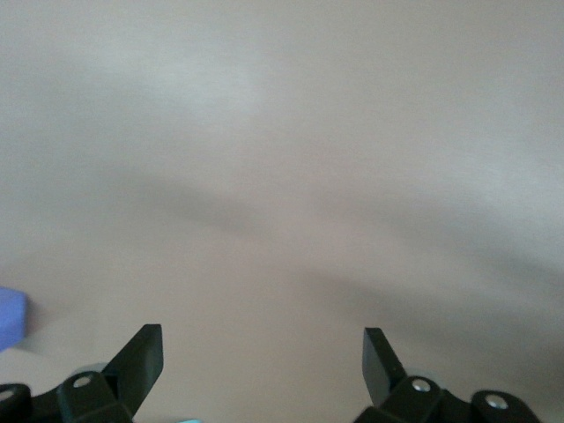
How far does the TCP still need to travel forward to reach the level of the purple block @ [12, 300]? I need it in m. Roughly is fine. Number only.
0.19

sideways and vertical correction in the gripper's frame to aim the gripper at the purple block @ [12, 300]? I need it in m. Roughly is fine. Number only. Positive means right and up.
(-0.28, -0.04)

